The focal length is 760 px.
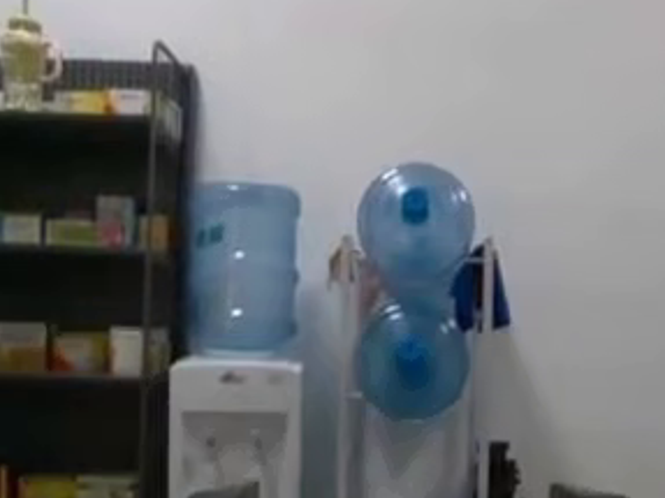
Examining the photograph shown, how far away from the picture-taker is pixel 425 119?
214.5cm

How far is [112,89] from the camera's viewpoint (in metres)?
2.165

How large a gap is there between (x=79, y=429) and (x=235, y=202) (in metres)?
0.813

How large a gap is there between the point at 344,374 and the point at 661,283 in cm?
94.7

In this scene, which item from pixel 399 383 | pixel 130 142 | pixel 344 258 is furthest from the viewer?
pixel 130 142

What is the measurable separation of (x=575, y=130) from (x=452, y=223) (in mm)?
660

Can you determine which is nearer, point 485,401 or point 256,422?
point 256,422

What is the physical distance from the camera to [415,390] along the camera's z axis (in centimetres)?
165.5

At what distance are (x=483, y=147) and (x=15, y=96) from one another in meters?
1.217

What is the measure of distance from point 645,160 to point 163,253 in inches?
52.99

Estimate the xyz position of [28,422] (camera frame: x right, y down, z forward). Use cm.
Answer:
(-83.3, 48.1, 209.0)

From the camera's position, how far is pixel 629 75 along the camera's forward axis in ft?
6.986

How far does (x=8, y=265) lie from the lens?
2.146m

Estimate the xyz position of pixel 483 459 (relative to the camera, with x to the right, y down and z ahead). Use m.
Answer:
(0.362, 0.504, 1.762)

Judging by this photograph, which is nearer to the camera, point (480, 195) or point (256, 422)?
point (256, 422)

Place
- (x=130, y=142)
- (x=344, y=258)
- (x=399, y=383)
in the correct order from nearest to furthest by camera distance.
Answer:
(x=399, y=383)
(x=344, y=258)
(x=130, y=142)

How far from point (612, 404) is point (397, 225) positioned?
0.893 m

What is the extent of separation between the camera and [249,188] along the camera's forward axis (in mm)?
1814

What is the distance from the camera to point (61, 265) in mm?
2143

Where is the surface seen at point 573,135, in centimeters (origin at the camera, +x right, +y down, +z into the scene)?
(67.6, -31.4, 212.4)

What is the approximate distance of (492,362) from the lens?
2.086 m

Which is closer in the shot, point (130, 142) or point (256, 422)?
point (256, 422)

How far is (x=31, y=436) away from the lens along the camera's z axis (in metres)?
2.087
